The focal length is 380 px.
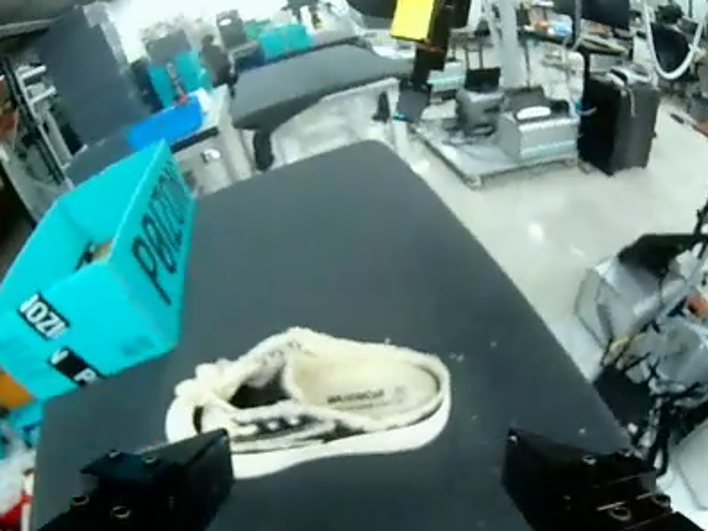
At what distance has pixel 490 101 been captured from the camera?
6.889 feet

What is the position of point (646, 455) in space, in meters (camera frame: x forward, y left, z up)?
(0.675, -0.770, -0.474)

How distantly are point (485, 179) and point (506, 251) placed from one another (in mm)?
586

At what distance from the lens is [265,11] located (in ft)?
11.35

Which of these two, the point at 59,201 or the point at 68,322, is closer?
the point at 68,322

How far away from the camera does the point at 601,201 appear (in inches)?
64.48

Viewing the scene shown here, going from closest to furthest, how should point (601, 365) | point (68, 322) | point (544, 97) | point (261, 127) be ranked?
1. point (68, 322)
2. point (601, 365)
3. point (261, 127)
4. point (544, 97)

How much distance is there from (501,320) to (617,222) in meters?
1.61

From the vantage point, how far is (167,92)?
5.483ft

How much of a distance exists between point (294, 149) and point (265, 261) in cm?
225.5

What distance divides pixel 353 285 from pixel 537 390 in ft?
0.80

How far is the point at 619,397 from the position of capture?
815 millimetres

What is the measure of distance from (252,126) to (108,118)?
0.83 meters

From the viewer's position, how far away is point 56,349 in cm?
36.5

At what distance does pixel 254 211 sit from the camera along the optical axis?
642mm

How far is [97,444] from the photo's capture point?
0.34 m

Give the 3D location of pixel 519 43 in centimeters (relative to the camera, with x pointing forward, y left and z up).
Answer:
(174.5, -91.7, 129.7)

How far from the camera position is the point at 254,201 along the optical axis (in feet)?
2.20

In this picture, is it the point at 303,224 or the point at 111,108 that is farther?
the point at 111,108

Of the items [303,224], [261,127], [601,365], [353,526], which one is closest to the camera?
[353,526]

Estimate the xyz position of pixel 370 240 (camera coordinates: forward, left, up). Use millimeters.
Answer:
(512, -23, 34)

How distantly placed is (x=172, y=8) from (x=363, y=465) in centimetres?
459.3

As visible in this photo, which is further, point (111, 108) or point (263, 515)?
point (111, 108)
